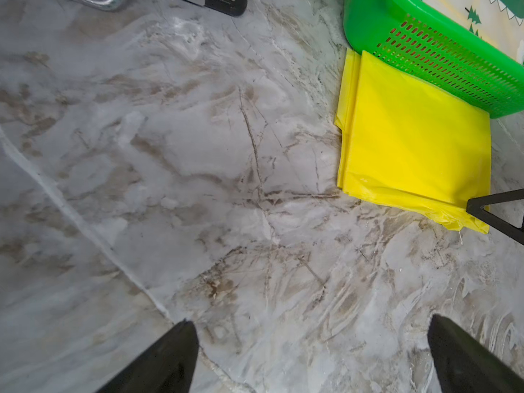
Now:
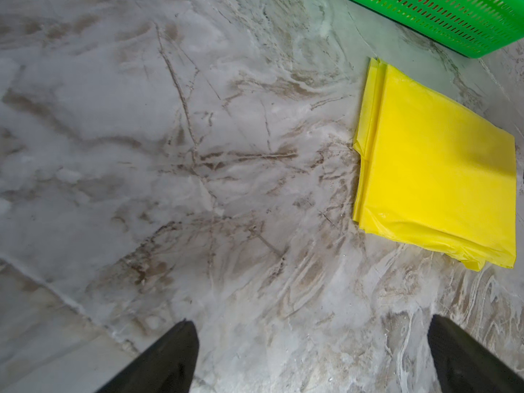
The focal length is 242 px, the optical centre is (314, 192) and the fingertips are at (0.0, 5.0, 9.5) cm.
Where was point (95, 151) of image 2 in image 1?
[189, 185]
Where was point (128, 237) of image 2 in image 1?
[207, 257]
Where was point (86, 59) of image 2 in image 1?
[189, 113]
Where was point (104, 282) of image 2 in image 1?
[186, 293]
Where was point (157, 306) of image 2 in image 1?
[223, 318]
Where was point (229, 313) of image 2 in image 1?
[279, 331]
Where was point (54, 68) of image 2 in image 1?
[166, 120]
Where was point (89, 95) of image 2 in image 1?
[188, 141]
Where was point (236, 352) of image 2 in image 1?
[282, 367]
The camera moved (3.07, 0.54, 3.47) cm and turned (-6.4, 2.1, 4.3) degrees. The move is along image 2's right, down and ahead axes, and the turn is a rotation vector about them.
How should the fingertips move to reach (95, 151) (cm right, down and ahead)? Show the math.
Match in image 1: (189, 185)
Lens distortion: small
Corrected for the turn = (189, 185) rotated by (6.4, -2.1, -4.3) degrees = (175, 167)
Disparity in x = 175 − 95 = 80 px
Pixels from centre = 175 − 314 = -139 px
Depth = (focal length × move right − pixels from centre × move ahead) / disparity = (242 × 3.07 − (-139) × 3.47) / 80 = (742.94 − (-482.33)) / 80 = 1225.27 / 80 = 15.3 cm
Right of the camera ≈ -13.9 cm
Down from the camera ≈ -2.4 cm
Offset = (right, down, depth) − fingertips = (-13.9, -2.4, 15.3) − (0.0, 5.0, 9.5) = (-13.9, -7.4, 5.8) cm
If I closed now, would that point be between the fingertips? no
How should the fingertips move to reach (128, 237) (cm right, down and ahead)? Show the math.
Match in image 1: (207, 257)
Lens distortion: small
Corrected for the turn = (207, 257) rotated by (6.4, -2.1, -4.3) degrees = (203, 238)
Disparity in x = 203 − 128 = 75 px
Pixels from centre = 203 − 314 = -111 px
Depth = (focal length × move right − pixels from centre × move ahead) / disparity = (242 × 3.07 − (-111) × 3.47) / 75 = (742.94 − (-385.17)) / 75 = 1128.11 / 75 = 15.0 cm
Right of the camera ≈ -11.5 cm
Down from the camera ≈ 2.6 cm
Offset = (right, down, depth) − fingertips = (-11.5, 2.6, 15.0) − (0.0, 5.0, 9.5) = (-11.5, -2.4, 5.5) cm
If I closed now, would that point be between the fingertips? no
